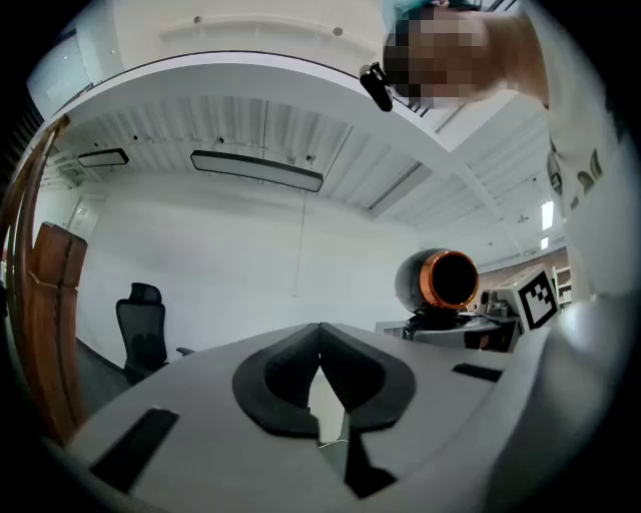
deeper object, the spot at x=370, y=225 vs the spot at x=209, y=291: the spot at x=370, y=225
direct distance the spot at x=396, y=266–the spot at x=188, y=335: 2.46 m
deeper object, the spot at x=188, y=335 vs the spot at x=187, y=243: the spot at x=187, y=243
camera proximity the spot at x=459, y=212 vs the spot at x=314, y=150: the spot at x=314, y=150
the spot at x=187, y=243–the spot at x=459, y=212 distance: 3.36 m
